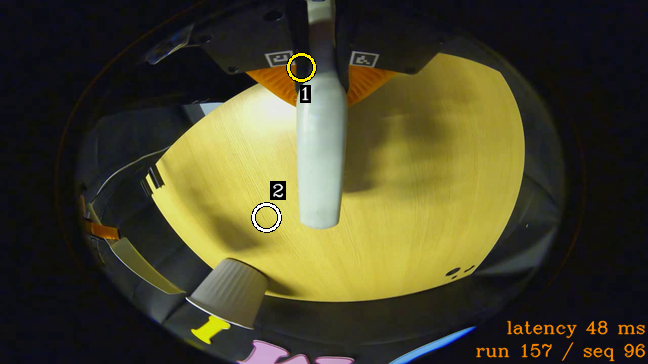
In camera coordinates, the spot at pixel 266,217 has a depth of 263 mm.
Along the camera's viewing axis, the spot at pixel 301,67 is 66 mm out.
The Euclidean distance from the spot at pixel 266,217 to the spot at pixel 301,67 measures 259 mm.
